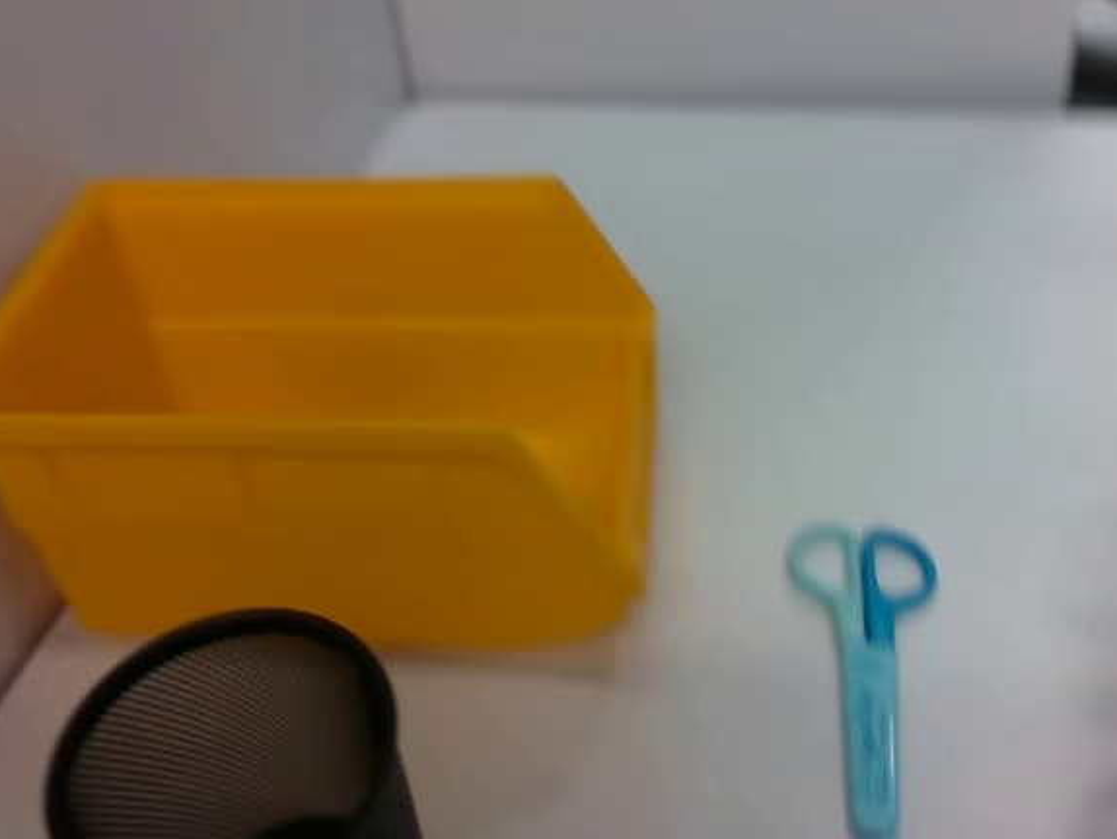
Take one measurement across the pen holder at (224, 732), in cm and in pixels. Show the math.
Physical size ≈ 8.2 cm
Edge pixels: (67, 724), (396, 724)
Size in pixels = 396 - 67 = 329 px
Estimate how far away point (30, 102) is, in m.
0.43
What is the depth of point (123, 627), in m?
0.44
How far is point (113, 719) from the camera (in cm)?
30.5
